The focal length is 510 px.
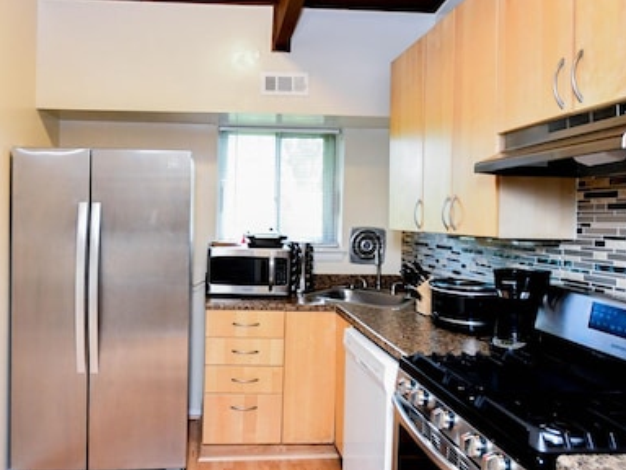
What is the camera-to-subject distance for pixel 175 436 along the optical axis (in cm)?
248

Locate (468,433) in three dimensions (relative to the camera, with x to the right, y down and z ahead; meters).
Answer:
(0.37, 0.48, 1.27)

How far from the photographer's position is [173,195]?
8.18 feet

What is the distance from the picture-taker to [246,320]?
2.71 metres

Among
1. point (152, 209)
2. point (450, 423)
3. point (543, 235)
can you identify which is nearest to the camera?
point (450, 423)

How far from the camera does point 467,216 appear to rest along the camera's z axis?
2171 millimetres

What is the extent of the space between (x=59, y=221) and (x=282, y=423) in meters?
1.58

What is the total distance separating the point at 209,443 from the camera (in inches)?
105

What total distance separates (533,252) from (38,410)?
93.9 inches

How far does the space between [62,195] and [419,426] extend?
192 cm

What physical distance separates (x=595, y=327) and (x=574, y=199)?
536mm

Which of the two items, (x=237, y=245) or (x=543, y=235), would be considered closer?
(x=543, y=235)

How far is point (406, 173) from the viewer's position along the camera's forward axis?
2722 mm

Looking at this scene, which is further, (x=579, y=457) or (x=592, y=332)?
(x=592, y=332)

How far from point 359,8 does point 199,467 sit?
8.98 ft

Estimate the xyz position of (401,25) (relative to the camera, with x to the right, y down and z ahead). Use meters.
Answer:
(0.50, -1.22, 3.19)

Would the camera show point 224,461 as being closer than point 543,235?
No

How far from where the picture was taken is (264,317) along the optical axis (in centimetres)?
273

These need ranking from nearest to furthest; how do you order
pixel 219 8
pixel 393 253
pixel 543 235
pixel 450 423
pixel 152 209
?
1. pixel 450 423
2. pixel 543 235
3. pixel 152 209
4. pixel 219 8
5. pixel 393 253

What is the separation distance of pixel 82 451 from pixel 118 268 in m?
0.94

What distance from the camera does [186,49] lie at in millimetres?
2916

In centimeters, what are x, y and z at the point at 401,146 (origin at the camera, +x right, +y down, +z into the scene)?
(45, -46, 279)

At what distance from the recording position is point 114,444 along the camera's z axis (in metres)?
2.41
